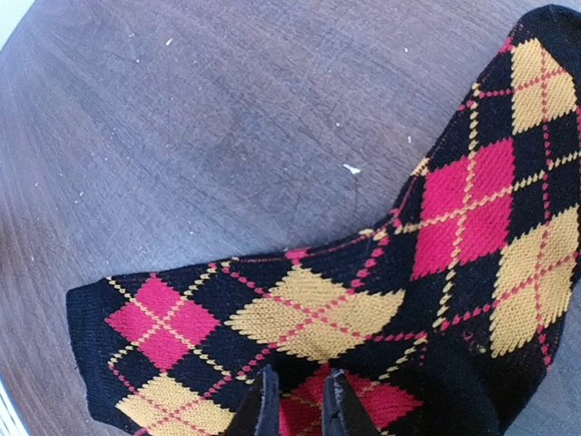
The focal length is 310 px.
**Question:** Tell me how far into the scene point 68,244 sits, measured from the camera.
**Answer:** Around 0.135 meters.

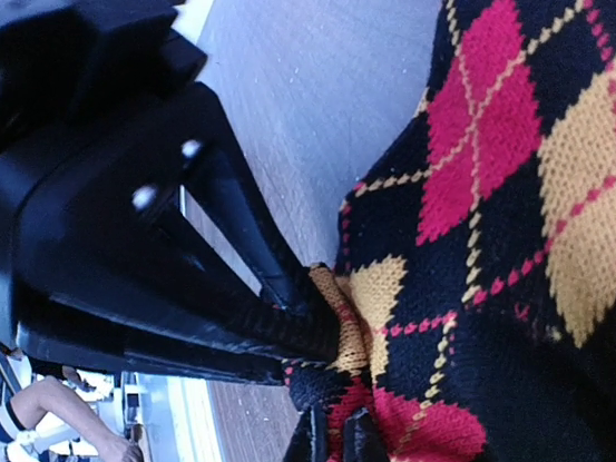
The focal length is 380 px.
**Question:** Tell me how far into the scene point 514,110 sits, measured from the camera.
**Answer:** Around 0.061 meters.

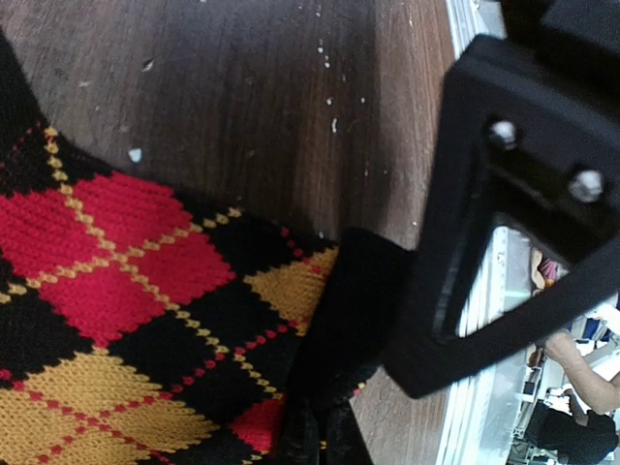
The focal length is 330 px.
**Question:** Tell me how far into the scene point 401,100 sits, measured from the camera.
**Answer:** Around 0.145 meters.

